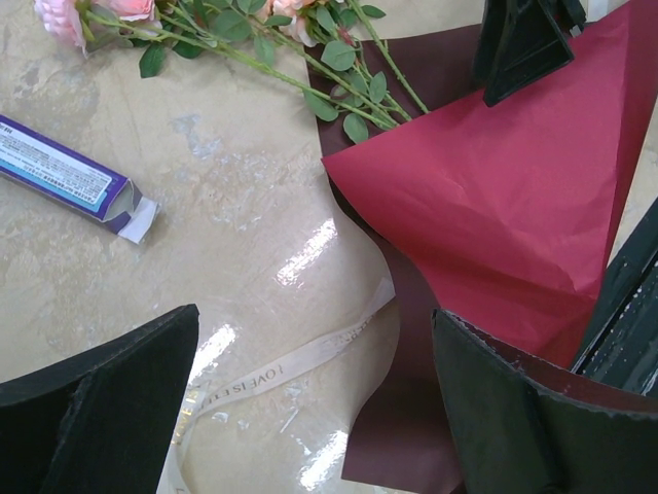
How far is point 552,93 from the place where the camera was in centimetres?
40.3

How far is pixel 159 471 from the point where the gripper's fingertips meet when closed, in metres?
0.07

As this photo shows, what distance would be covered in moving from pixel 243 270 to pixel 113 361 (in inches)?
12.53

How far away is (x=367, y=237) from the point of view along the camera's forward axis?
16.89 inches

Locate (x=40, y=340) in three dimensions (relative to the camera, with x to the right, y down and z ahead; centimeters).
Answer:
(-27.7, 8.4, 37.2)

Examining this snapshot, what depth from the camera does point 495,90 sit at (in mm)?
375

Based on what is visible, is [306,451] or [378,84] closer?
[306,451]

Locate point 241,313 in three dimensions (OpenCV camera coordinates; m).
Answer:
(-0.094, 0.063, 0.398)

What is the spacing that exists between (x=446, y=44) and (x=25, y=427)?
0.54m

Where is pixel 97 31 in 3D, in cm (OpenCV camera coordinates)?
(-24.9, -22.8, 41.3)

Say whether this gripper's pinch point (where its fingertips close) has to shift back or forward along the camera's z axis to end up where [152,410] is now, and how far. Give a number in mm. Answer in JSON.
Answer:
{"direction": "back", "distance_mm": 39}

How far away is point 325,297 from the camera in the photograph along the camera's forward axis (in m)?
0.41

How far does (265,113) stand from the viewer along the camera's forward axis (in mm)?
444

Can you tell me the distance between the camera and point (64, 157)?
368 mm

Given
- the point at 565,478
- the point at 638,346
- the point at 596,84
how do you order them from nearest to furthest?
the point at 565,478 < the point at 596,84 < the point at 638,346

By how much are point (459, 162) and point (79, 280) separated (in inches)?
15.44

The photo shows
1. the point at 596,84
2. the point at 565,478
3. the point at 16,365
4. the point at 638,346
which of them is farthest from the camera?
the point at 638,346

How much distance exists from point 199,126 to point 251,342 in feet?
0.78

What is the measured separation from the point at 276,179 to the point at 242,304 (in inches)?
5.36

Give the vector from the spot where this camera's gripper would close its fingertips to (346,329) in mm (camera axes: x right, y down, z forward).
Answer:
(20, 55, 255)

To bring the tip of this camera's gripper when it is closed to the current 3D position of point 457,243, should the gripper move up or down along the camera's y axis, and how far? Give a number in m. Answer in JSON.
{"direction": "up", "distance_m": 0.031}

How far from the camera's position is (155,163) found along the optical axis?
0.42m

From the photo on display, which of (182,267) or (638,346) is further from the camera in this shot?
(638,346)

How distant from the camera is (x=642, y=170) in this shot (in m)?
0.48

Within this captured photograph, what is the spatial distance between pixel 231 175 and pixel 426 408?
30.9cm

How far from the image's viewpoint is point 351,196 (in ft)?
1.36
